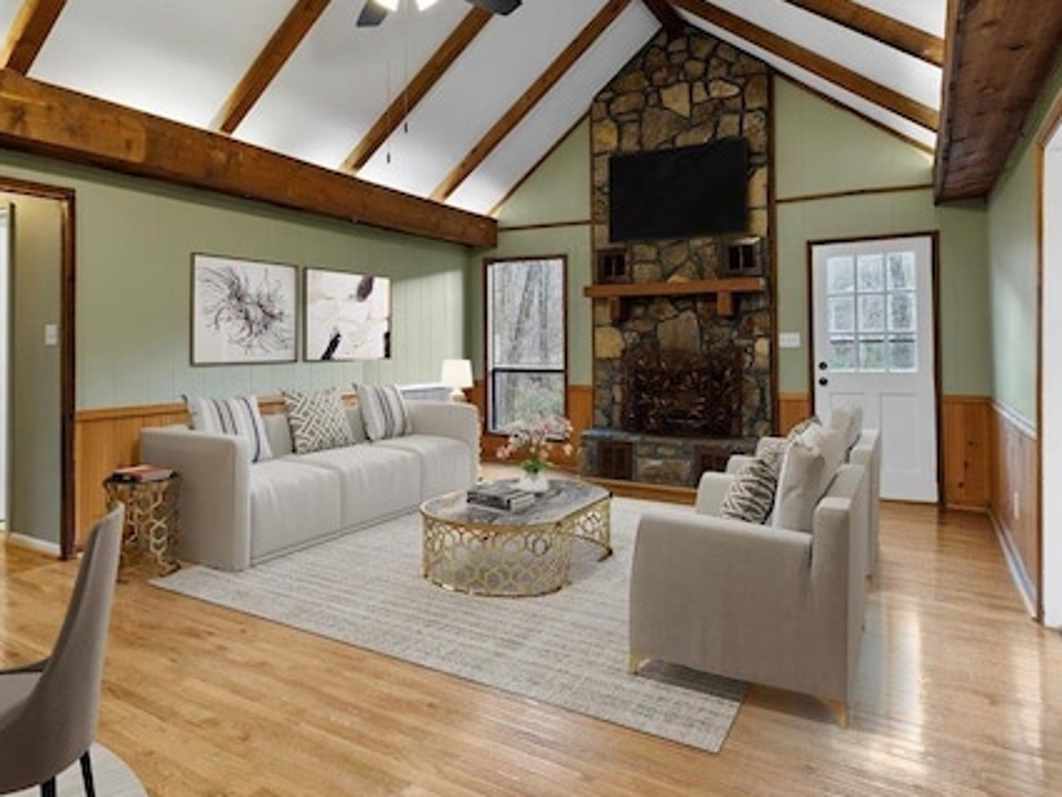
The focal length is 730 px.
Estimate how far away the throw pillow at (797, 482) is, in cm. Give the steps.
Opposite edges: (810, 447), (791, 531)
Physical span: about 30.3 cm
Span in pixels = sqrt((810 - 791)^2 + (531 - 447)^2) = 86 px
Distance from the camera = focal length * physical span / span in pixels = 730 * 30.3 / 86 = 257.2 cm
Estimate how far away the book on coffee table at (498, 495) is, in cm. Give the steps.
Opposite edges: (468, 489), (536, 502)
Physical span: about 36.8 cm
Span in pixels = sqrt((536 - 468)^2 + (502 - 489)^2) = 69 px
Distance from the camera = focal length * physical span / span in pixels = 730 * 36.8 / 69 = 389.3 cm
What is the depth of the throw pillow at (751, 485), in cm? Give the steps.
Opposite edges: (765, 448), (751, 523)
Physical span: about 30.0 cm
Span in pixels = sqrt((765 - 751)^2 + (523 - 448)^2) = 76 px
Distance from the camera = focal length * physical span / span in pixels = 730 * 30.0 / 76 = 288.2 cm
